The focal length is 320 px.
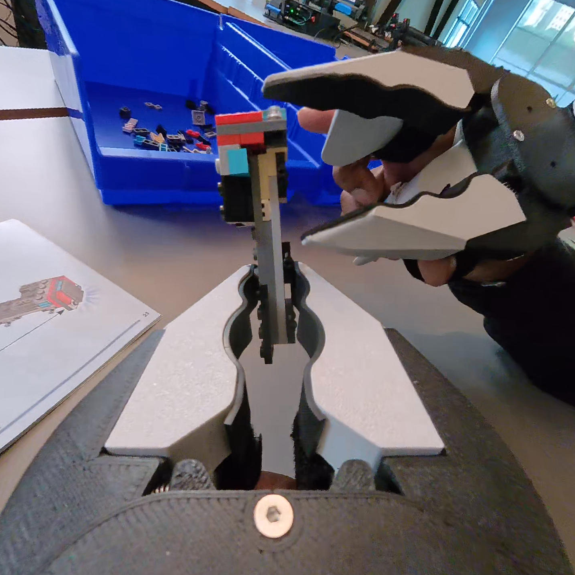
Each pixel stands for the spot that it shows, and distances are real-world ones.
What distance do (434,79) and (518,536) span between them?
0.166 metres

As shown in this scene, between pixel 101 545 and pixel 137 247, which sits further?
pixel 137 247

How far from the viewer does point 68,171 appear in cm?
27.3

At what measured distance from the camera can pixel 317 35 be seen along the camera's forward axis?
80.96 inches

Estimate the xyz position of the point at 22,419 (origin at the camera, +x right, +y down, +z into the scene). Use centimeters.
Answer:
(-12.1, 6.0, 13.9)

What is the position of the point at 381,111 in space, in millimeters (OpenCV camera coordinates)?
(41, -78, 150)

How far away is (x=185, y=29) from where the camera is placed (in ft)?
1.383

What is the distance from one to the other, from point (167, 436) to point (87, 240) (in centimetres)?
21.2

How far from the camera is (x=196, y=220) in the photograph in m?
0.289

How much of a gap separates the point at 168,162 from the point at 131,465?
0.228m

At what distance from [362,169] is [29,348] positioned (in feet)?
0.680

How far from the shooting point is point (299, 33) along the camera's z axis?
76.56 inches

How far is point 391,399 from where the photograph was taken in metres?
0.074

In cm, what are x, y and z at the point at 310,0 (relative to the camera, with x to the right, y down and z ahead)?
(11.9, -161.2, 189.1)

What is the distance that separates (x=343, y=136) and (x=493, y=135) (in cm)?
7.0

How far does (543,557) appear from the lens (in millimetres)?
50

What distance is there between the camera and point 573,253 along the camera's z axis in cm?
23.3

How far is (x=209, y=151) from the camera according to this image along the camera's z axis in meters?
0.368

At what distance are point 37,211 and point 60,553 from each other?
0.256m
